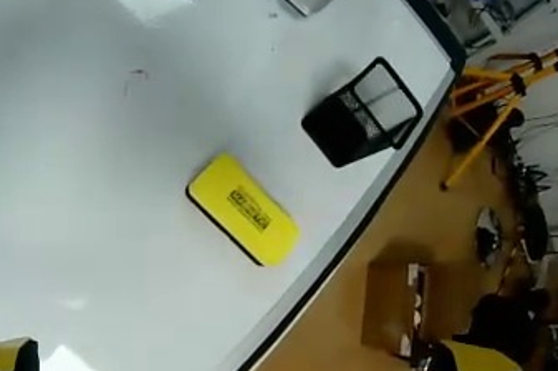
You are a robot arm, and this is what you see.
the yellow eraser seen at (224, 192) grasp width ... 2.1 inches
